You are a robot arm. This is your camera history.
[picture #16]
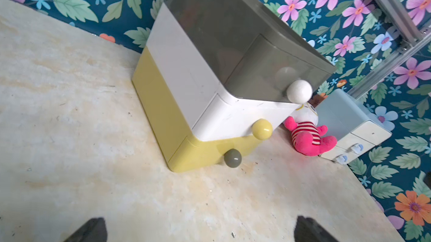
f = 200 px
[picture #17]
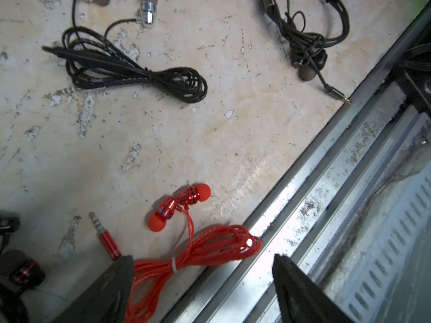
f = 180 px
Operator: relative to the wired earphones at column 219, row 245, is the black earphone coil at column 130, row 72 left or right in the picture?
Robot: left
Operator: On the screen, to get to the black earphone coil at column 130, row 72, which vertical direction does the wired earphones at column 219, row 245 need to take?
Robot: up
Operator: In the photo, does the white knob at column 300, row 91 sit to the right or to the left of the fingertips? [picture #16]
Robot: right
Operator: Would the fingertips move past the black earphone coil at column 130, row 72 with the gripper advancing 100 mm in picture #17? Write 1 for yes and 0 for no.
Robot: 1
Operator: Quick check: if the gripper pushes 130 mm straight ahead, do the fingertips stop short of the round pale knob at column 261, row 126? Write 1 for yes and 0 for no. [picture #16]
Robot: 1
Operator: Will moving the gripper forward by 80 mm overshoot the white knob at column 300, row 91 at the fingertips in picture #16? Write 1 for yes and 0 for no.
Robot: 0
